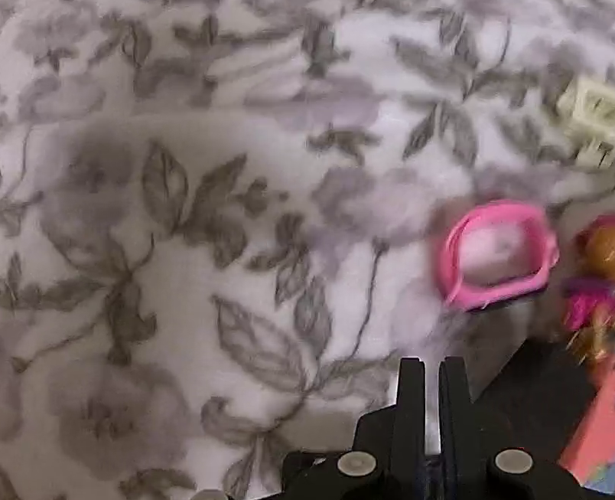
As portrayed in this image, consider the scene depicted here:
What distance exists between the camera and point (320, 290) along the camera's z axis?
219mm

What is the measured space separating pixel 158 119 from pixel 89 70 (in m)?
0.072

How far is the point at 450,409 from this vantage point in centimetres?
9.3

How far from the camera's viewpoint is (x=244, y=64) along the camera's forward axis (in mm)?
262

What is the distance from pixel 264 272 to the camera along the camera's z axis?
0.222m

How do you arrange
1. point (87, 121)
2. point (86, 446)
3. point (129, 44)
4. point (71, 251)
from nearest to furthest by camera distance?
point (86, 446)
point (71, 251)
point (87, 121)
point (129, 44)

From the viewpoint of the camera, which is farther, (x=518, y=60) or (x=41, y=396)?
(x=518, y=60)

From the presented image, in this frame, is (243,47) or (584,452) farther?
(243,47)

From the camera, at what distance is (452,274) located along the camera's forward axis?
20.7cm

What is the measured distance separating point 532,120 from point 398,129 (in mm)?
84

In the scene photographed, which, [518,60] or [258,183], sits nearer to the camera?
[258,183]

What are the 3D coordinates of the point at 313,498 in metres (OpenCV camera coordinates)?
(-0.001, 0.042, 0.072)

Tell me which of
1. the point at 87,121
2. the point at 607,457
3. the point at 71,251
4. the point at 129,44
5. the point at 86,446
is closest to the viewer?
the point at 607,457

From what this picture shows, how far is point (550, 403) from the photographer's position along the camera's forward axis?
169 mm

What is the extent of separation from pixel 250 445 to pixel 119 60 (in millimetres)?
233

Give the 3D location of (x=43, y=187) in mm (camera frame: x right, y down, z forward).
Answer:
(-152, -34, 236)

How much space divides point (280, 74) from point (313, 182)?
73mm

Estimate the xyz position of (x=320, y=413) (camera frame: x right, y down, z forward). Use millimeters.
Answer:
(3, 72, 201)

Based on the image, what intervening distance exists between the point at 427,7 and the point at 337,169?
0.464 ft

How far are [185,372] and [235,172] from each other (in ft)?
0.331

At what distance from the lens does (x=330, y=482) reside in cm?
7.6

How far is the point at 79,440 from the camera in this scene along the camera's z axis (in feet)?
0.640

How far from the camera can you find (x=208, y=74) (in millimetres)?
260
